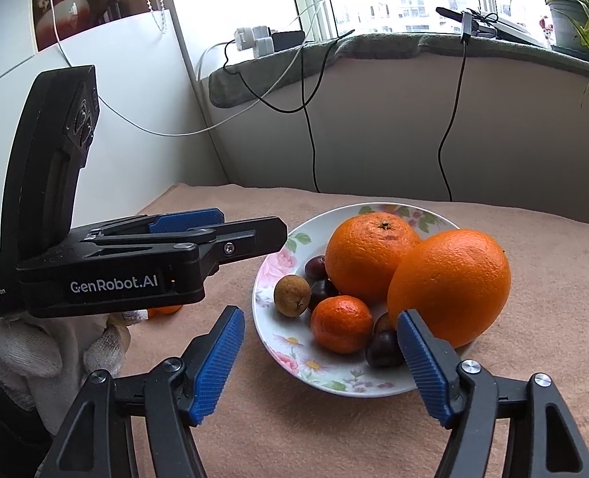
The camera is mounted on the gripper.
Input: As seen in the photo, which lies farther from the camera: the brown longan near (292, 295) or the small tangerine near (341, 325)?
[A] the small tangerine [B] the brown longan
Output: [B] the brown longan
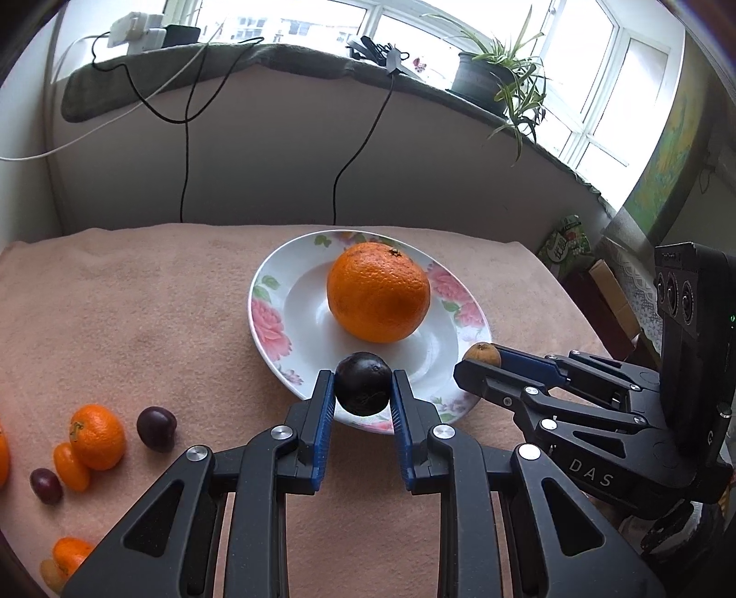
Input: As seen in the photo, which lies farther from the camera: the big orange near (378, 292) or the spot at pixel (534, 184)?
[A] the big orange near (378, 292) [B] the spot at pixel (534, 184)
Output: [B] the spot at pixel (534, 184)
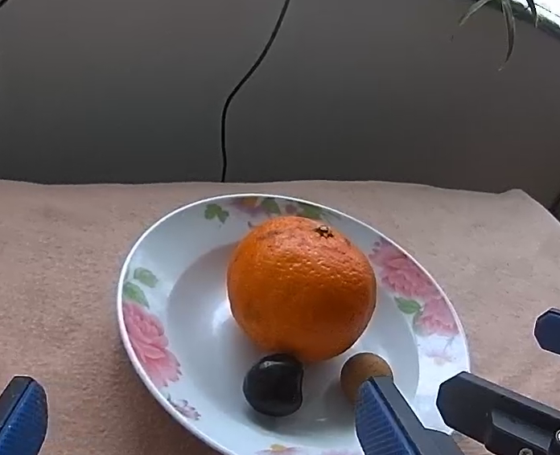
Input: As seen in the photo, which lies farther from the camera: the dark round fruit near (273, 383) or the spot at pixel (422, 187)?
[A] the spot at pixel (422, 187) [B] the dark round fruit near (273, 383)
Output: [A] the spot at pixel (422, 187)
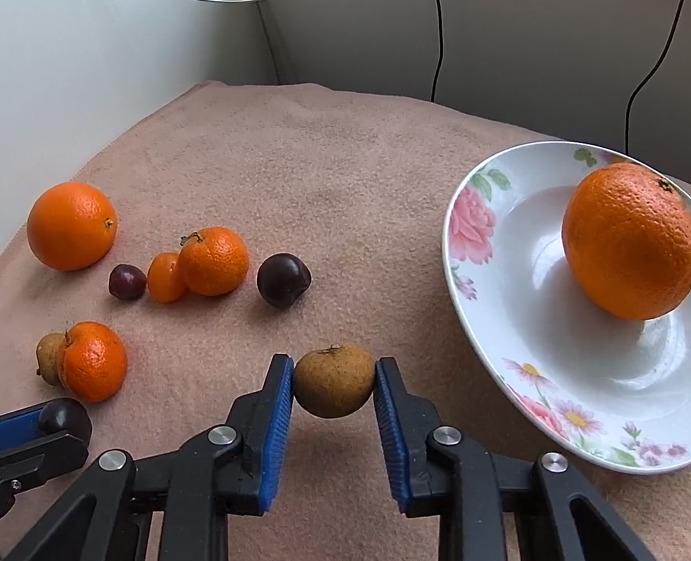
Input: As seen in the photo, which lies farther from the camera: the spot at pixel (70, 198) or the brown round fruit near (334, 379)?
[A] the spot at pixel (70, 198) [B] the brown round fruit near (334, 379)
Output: [A] the spot at pixel (70, 198)
